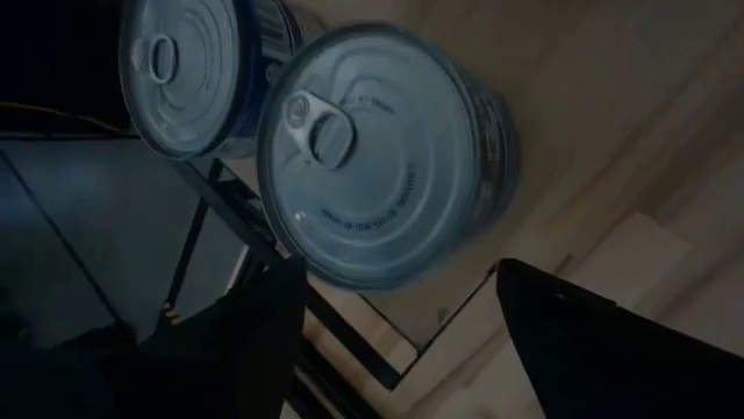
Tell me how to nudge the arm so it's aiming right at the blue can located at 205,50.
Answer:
0.077 m left, 0.065 m up
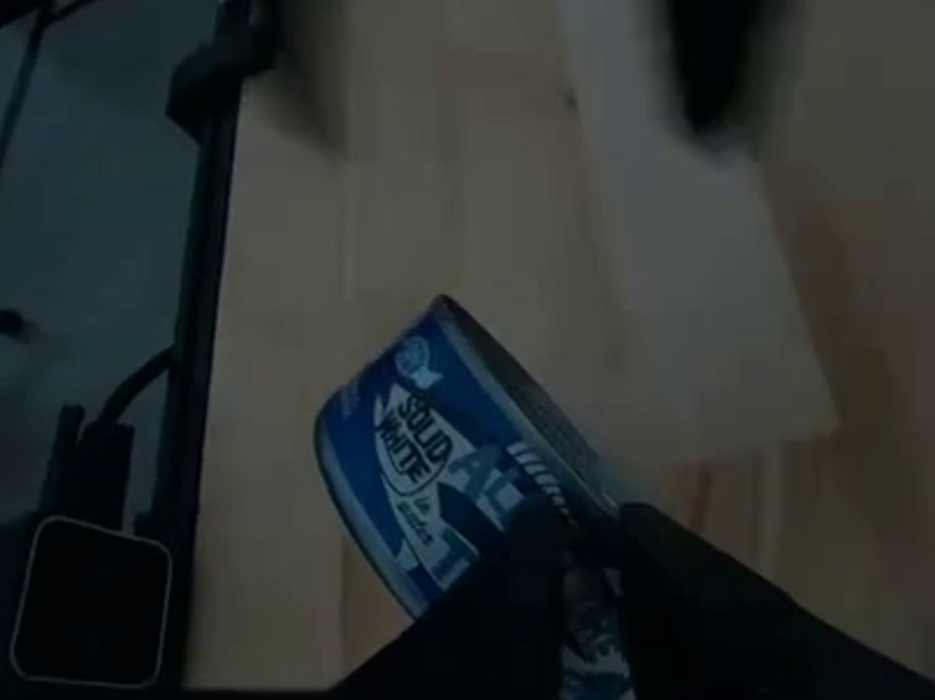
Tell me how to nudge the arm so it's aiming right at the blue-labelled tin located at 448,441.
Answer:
0.021 m left, 0.007 m up
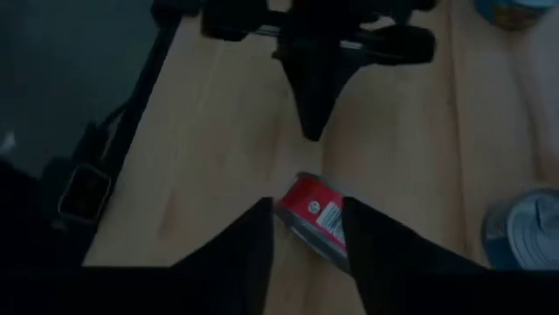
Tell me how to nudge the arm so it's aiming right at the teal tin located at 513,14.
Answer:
0.266 m right, 0.099 m up
